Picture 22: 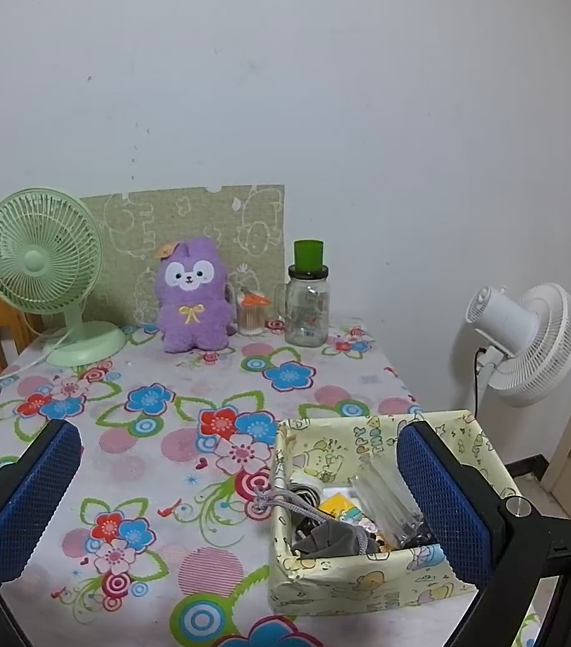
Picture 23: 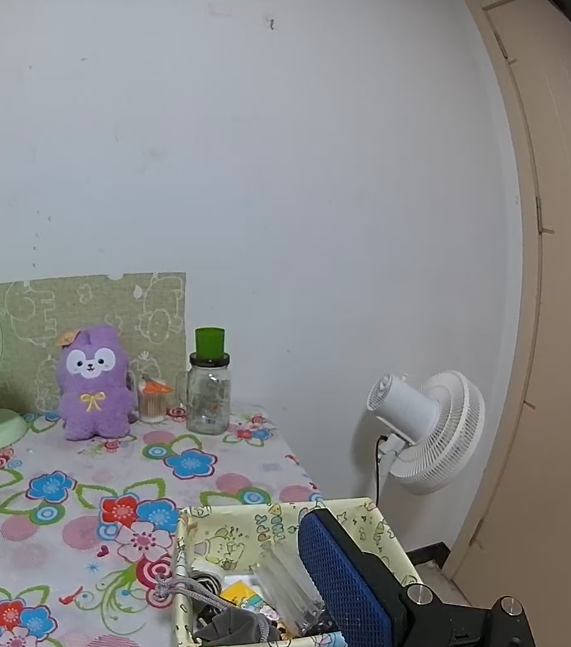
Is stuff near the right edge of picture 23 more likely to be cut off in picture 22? Yes.
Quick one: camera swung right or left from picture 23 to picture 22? Left.
